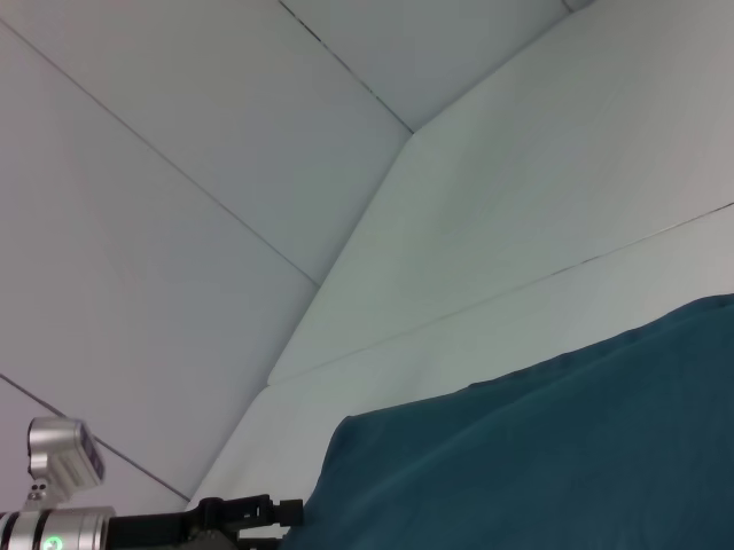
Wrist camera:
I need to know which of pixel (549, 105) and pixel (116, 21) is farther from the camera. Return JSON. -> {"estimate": "pixel (116, 21)"}
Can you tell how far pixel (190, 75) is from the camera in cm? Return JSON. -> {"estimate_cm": 107.4}
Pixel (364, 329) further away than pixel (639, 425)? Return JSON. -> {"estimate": true}
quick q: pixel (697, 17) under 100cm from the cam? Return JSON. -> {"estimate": true}
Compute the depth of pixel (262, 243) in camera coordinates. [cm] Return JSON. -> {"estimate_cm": 109.3}
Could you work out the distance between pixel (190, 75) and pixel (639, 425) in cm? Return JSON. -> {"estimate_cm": 90.1}
